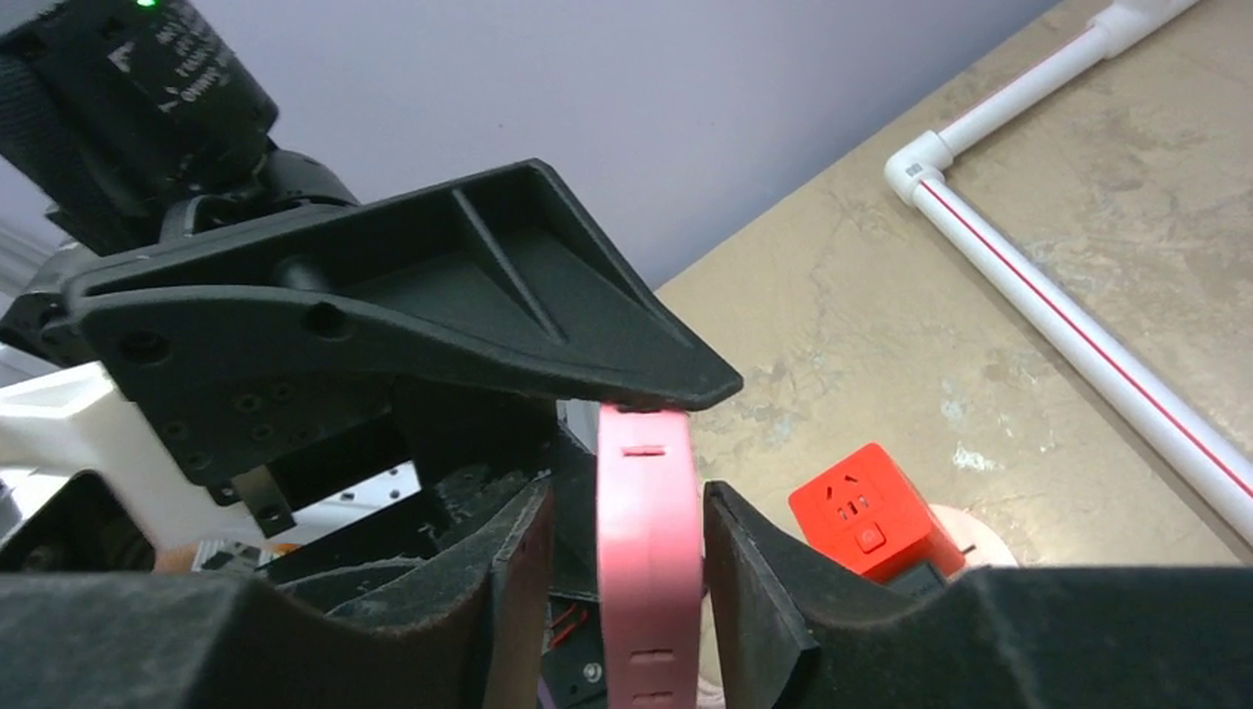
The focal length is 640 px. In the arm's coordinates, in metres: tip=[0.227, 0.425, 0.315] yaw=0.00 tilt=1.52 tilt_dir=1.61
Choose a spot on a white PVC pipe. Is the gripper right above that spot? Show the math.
White PVC pipe: at (1172, 427)
Going straight down, the gripper lands at: (630, 476)
Gap right in the picture ≈ 0.142 m
Gap up in the picture ≈ 0.104 m
Picture right, in the arm's axes = (cos(yaw), sin(yaw)) = (cos(0.00), sin(0.00)) = (1.000, 0.000)
Picture up, in the arm's axes = (-sin(yaw), cos(yaw)) = (0.000, 1.000)
Move = gap right × picture right + gap up × picture up = 0.142 × (1.000, 0.000) + 0.104 × (0.000, 1.000) = (0.142, 0.104) m
Target = tip + move = (0.227, 0.425) + (0.142, 0.104) = (0.369, 0.529) m
Length of the move = √(0.142² + 0.104²) = 0.176 m
Lined up (within 0.02 m)? 0.176 ≥ 0.02, so no
